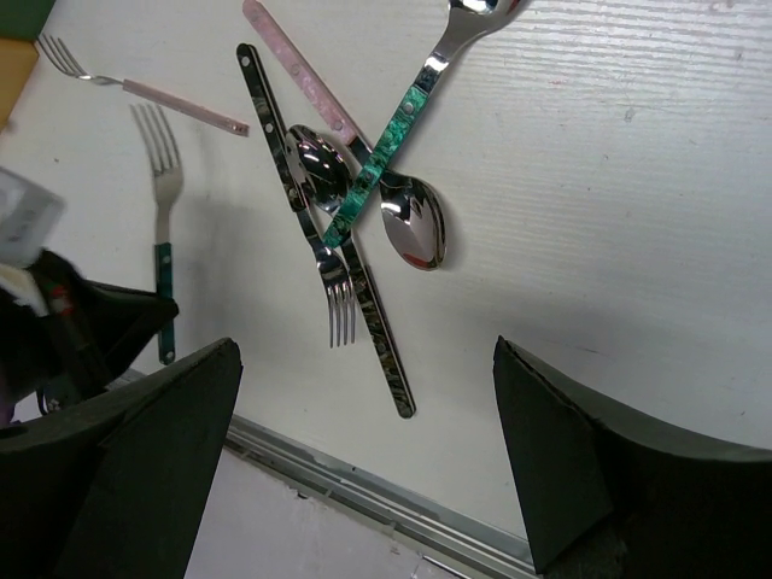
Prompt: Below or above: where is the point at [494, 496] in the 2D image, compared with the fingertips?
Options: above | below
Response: below

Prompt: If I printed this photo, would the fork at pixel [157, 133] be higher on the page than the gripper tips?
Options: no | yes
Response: yes

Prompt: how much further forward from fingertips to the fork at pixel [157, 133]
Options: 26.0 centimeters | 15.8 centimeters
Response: 26.0 centimeters

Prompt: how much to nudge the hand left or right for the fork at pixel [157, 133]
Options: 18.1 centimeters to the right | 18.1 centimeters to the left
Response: 18.1 centimeters to the left

